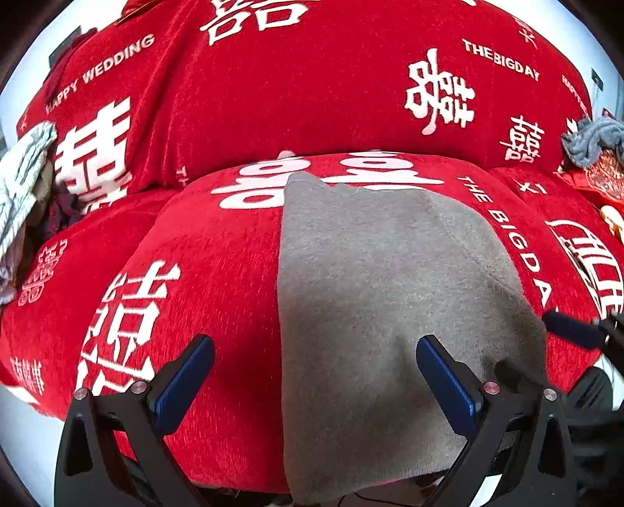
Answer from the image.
the point at x=331, y=207 depth: 8.6 inches
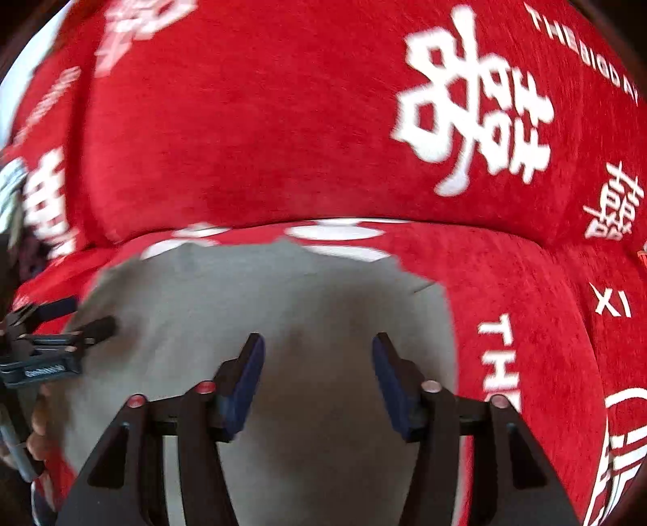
the point at x=201, y=419 depth: 2.4 inches
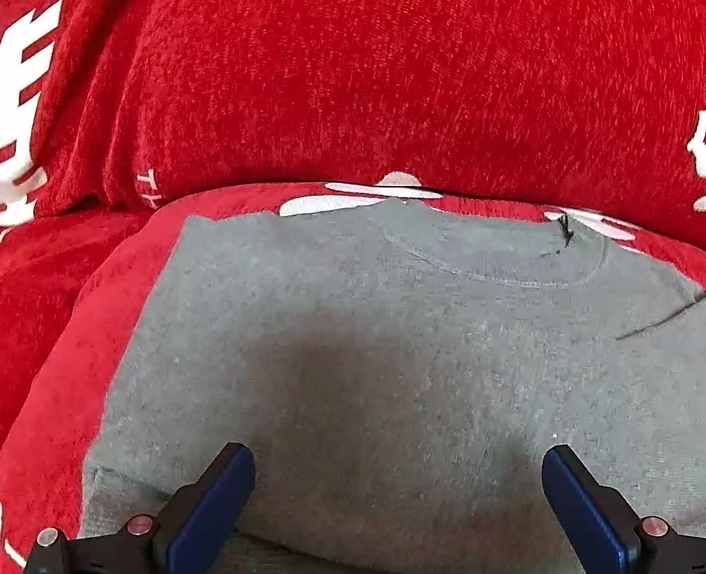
the point at x=669, y=439 depth: 4.5 inches
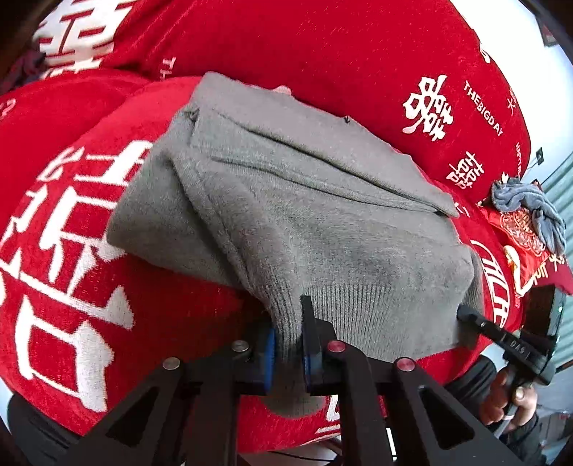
the point at x=285, y=198 depth: 6.1 inches
